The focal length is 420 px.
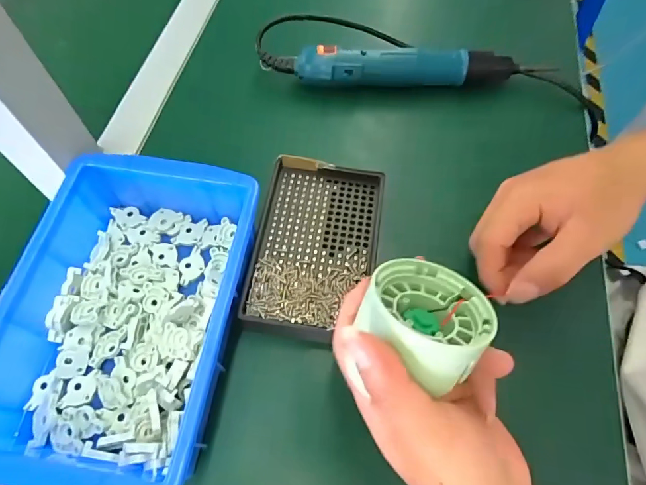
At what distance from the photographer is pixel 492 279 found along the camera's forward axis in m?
0.273

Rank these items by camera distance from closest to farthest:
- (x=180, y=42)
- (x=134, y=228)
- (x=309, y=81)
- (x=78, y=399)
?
(x=78, y=399) → (x=134, y=228) → (x=309, y=81) → (x=180, y=42)

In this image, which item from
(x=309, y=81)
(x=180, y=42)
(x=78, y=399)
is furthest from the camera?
(x=180, y=42)

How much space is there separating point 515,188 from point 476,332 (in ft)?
0.368

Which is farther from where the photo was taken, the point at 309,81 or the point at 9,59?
the point at 309,81

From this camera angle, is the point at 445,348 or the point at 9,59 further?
the point at 9,59

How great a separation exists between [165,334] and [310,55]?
0.909ft

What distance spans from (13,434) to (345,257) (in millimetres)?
242

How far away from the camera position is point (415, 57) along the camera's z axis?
0.389 m

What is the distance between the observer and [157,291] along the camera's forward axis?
11.59 inches

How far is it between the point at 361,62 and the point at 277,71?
80 mm

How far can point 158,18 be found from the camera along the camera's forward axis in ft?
5.561

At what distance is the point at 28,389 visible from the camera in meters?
0.266

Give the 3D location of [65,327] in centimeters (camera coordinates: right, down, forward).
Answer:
(-17.6, 5.8, 28.0)

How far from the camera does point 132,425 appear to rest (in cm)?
24.8

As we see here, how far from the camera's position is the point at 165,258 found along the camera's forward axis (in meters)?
0.314

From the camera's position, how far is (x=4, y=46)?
228mm

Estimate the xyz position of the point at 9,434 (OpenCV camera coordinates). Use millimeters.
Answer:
(-193, 118, 251)

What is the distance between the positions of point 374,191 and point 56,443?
280 mm

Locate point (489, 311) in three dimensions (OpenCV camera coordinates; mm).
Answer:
(84, 35, 213)

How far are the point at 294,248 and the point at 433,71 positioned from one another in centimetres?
22.5

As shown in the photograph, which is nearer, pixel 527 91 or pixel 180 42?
pixel 527 91

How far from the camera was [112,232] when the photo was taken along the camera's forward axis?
32.2 centimetres
